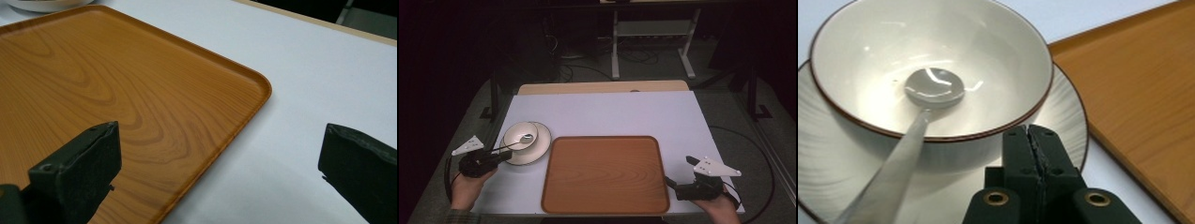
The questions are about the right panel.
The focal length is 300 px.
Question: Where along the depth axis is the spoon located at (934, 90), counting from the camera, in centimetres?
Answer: 18 cm

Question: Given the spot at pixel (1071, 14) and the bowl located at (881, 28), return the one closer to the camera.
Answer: the bowl located at (881, 28)

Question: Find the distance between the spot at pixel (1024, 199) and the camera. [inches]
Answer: 3 in

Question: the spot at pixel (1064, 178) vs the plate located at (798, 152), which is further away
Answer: the plate located at (798, 152)

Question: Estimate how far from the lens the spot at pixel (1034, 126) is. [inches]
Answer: 5 in

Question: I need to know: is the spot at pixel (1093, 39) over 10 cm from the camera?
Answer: yep

